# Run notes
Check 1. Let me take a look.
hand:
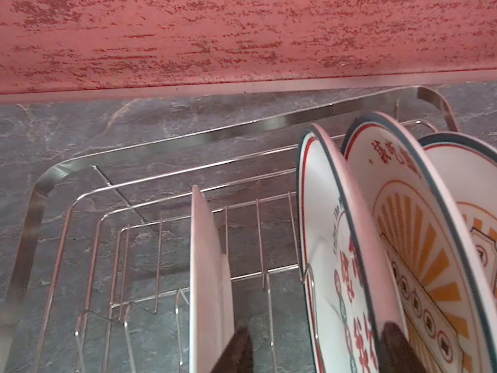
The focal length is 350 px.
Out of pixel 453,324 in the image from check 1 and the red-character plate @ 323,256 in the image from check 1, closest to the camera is pixel 453,324 in the image from check 1.
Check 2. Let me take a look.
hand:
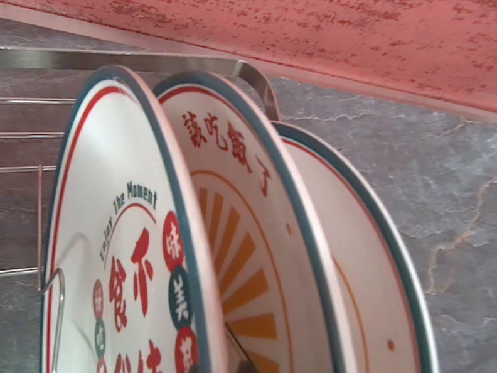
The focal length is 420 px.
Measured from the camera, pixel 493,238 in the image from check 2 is 41.6 centimetres away.
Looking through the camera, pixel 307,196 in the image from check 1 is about 24.7 centimetres away.
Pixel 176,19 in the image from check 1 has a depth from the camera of 37.9 centimetres.
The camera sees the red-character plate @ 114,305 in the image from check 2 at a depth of 15.9 centimetres.
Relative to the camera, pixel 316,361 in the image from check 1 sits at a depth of 25.6 centimetres.
